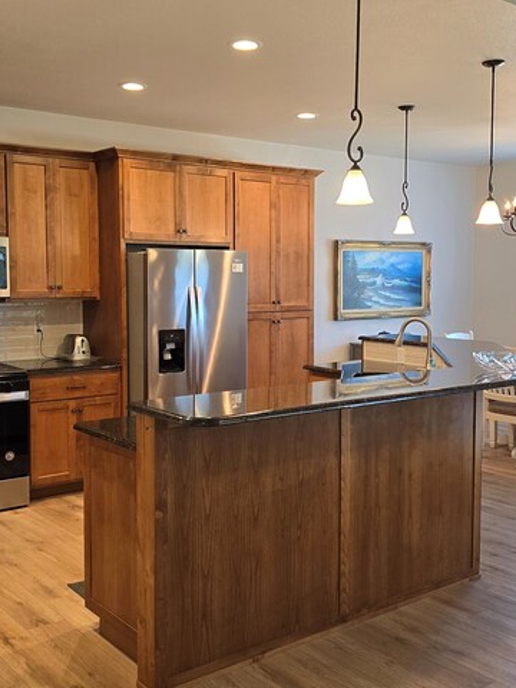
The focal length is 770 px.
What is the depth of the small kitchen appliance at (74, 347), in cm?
558.6
